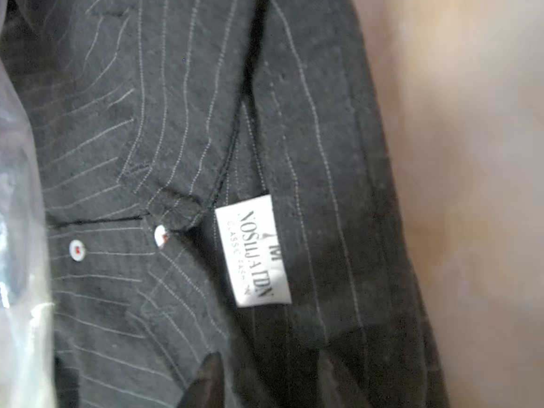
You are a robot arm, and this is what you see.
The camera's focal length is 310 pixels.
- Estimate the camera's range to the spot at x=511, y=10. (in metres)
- 0.082 m.
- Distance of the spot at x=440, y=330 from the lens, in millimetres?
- 96 mm.
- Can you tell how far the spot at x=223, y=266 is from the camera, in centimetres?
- 11.5 cm.
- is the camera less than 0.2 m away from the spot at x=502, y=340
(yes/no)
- Yes.
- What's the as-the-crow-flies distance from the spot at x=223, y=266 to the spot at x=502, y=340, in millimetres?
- 86 mm.
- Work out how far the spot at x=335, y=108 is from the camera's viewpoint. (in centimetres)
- 8.2 cm.
